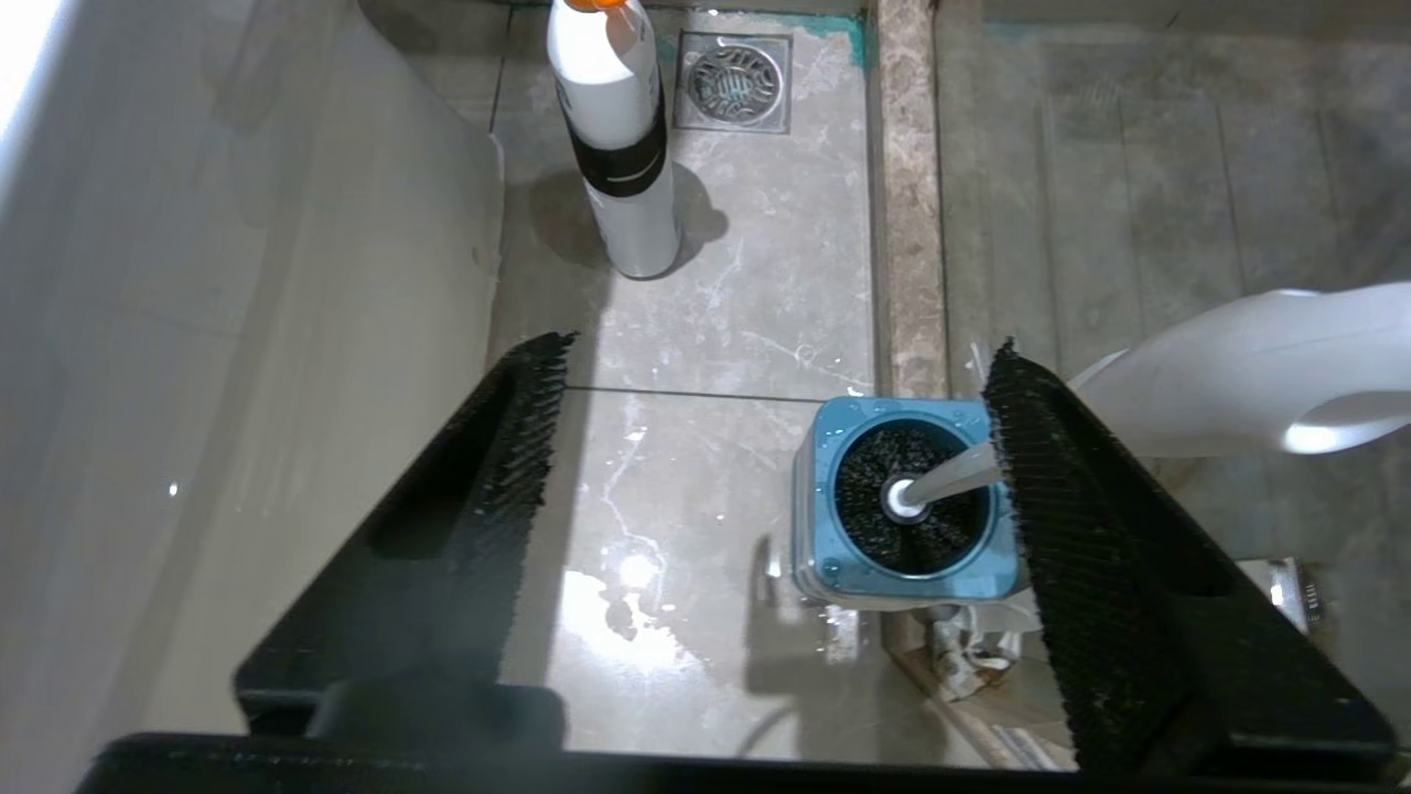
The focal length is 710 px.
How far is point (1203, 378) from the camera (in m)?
0.119
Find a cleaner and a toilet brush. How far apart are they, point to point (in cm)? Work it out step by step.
Cleaner: pixel (622, 145), depth ≈ 40.4 cm
Toilet brush: pixel (1246, 369), depth ≈ 11.1 cm
Gap across the image ≈ 19.4 cm
Depth gap = 40.4 − 11.1 = 29.3 cm
Straight-line distance = √(gap across the image² + depth gap²) = √(19.4² + 29.3²) = 35.1 cm
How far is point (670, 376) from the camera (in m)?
0.557
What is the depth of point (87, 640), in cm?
17.5
